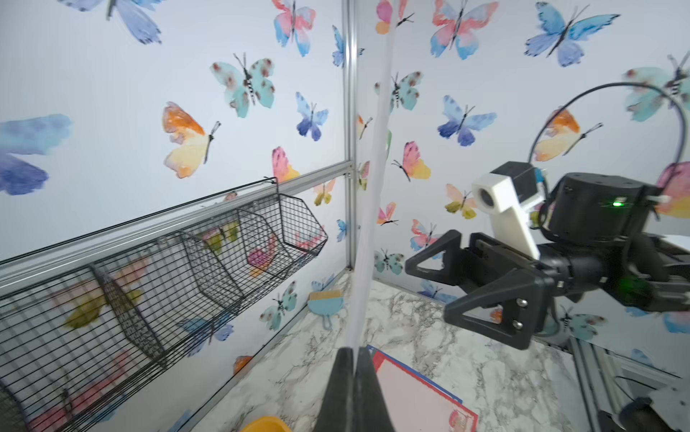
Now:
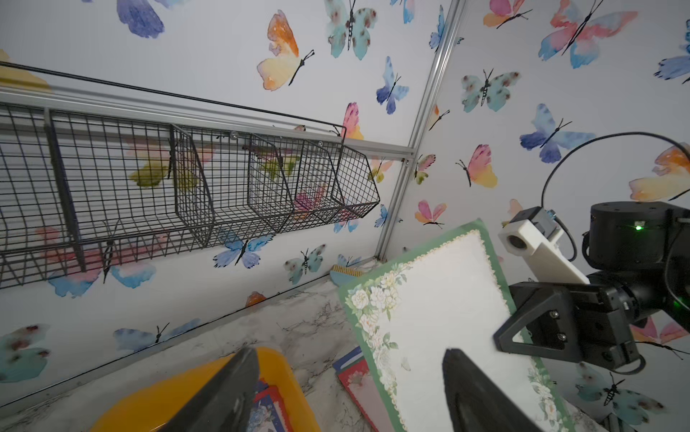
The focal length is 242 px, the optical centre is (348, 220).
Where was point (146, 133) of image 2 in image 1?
[65, 283]
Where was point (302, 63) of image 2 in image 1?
[211, 137]
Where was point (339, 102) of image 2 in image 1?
[264, 153]
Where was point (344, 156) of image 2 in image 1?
[283, 203]
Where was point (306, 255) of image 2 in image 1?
[279, 299]
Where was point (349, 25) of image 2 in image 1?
[247, 82]
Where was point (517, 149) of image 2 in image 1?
[439, 139]
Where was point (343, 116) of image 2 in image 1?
[271, 164]
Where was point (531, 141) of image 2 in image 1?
[447, 130]
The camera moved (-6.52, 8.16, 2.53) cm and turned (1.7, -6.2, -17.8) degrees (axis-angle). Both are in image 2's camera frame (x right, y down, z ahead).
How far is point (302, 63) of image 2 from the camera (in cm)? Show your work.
Same point in image 1: (211, 137)
Lens distortion: small, but non-square pixels can throw off triangulation
Estimated depth ≈ 45.1 cm
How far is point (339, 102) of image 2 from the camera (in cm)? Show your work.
Same point in image 1: (264, 153)
Lens distortion: small, but non-square pixels can throw off triangulation
Estimated depth ≈ 55.1 cm
